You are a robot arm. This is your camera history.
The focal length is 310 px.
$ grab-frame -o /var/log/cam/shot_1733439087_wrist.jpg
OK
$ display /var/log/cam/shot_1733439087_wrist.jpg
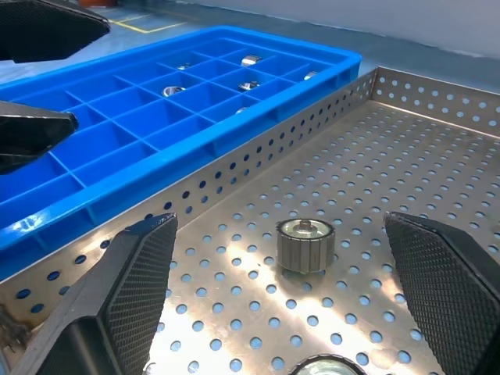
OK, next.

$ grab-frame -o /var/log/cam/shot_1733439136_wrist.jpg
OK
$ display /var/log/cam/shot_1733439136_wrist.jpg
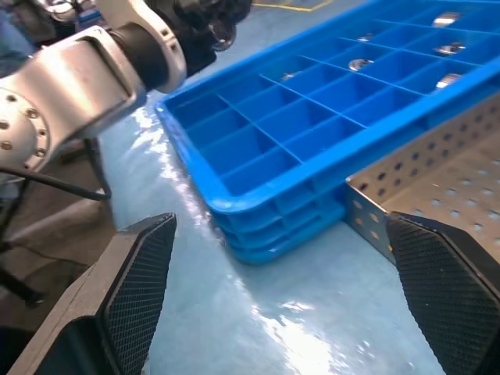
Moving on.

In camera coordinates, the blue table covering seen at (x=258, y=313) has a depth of 19.8 cm.
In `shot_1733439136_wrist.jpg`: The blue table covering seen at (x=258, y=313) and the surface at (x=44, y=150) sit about 17.0 cm from each other.
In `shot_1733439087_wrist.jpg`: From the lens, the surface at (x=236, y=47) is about 48.2 cm away.
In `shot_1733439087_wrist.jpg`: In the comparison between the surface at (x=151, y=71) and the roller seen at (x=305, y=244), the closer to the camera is the roller seen at (x=305, y=244).
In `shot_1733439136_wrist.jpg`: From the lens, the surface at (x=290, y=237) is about 21.1 cm away.
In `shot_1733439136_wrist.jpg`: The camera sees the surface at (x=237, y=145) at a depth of 27.9 cm.
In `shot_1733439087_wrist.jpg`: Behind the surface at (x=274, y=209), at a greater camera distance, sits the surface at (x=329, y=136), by 8.6 cm.
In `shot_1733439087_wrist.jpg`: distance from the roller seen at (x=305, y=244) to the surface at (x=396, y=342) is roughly 7.6 cm
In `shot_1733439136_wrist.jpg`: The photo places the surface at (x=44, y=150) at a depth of 19.0 cm.
